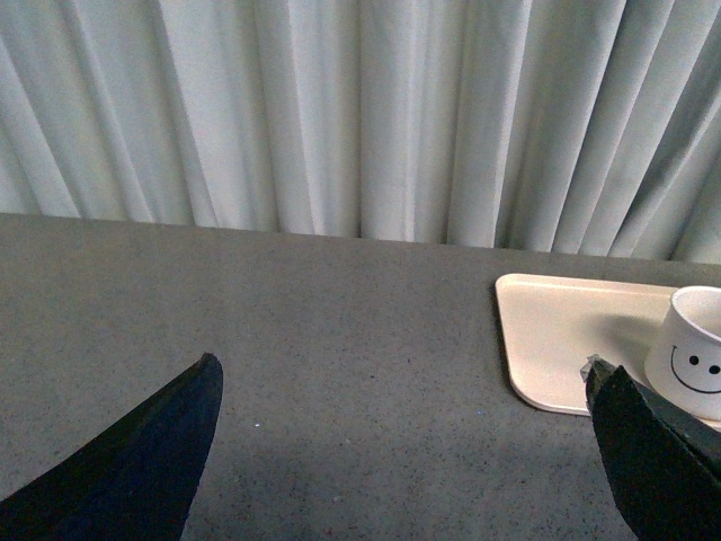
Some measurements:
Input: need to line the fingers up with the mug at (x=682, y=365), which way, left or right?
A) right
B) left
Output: A
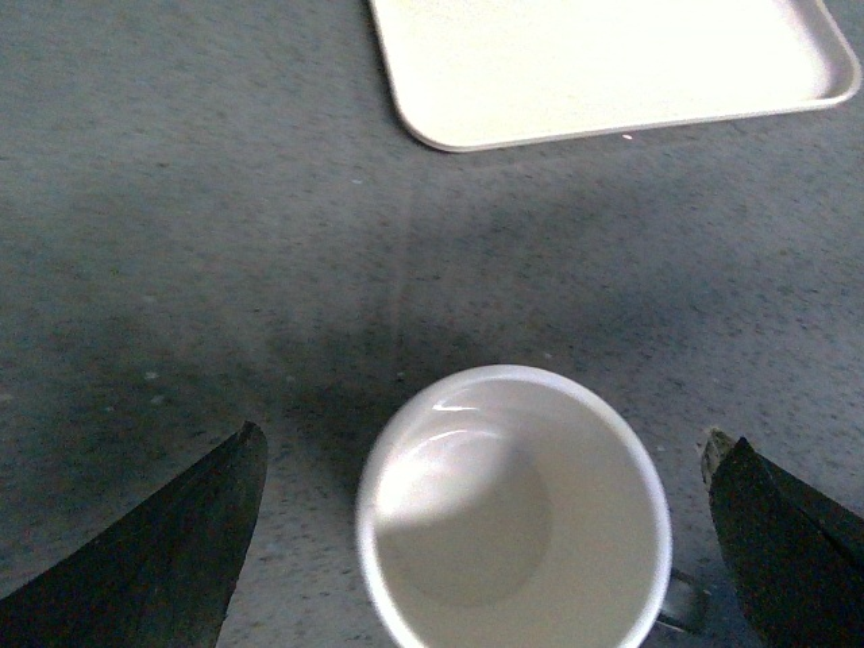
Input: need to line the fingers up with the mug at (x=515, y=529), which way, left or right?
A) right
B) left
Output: A
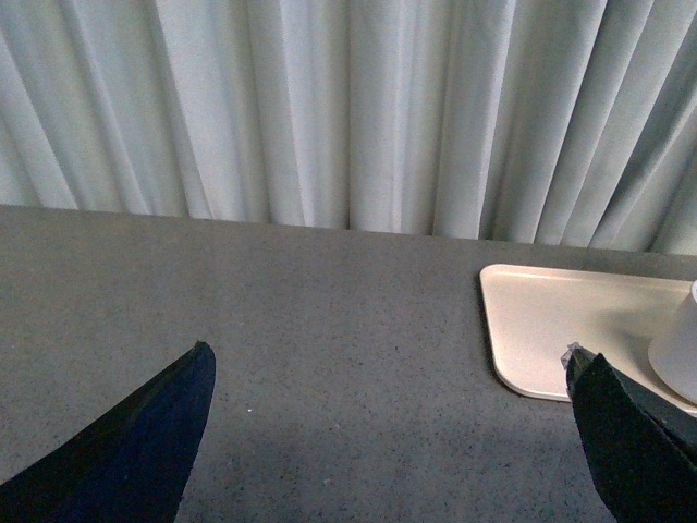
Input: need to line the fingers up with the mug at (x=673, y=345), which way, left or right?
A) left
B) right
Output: B
